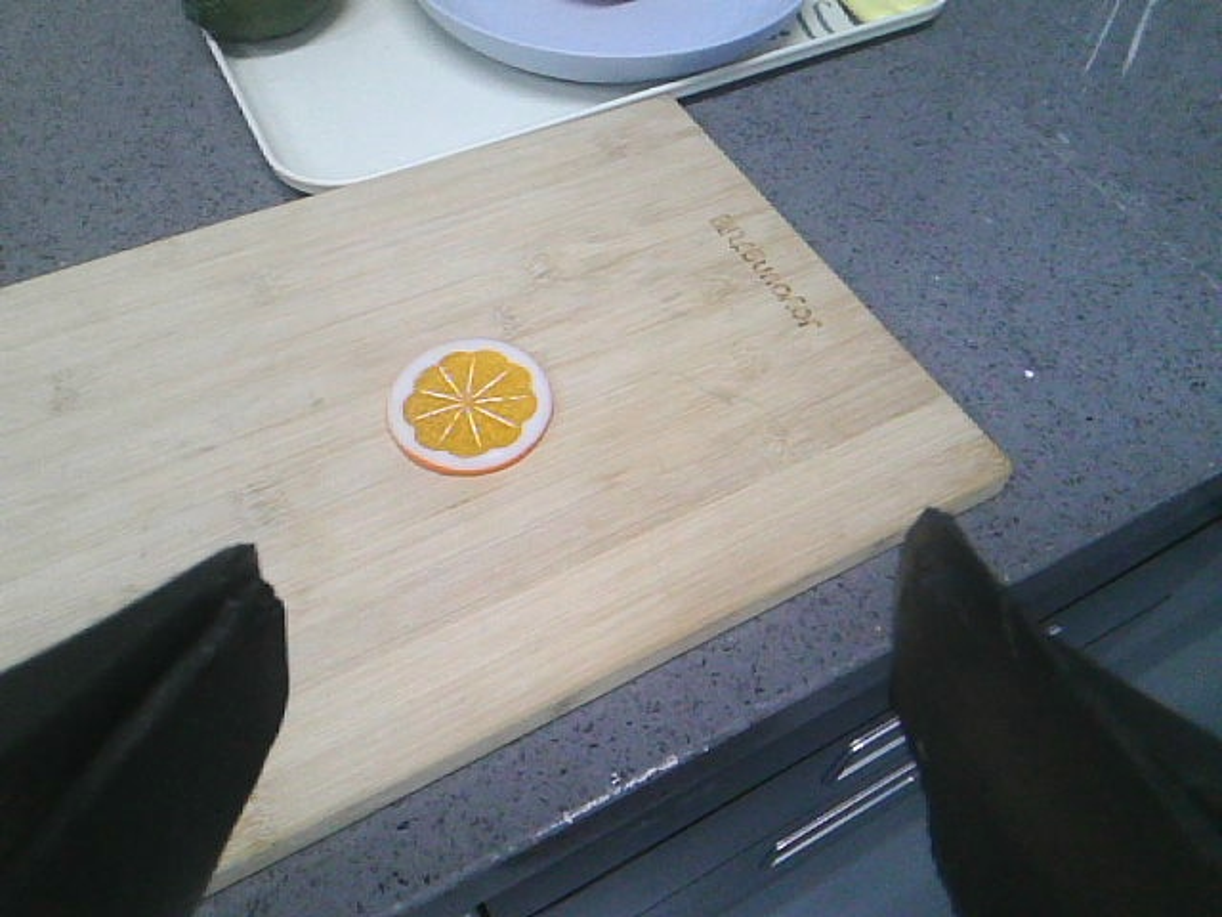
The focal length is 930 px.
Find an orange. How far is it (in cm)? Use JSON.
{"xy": [468, 409], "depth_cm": 32.8}
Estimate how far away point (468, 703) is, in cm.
27.1
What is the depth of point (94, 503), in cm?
30.4
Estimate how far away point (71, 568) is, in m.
0.290
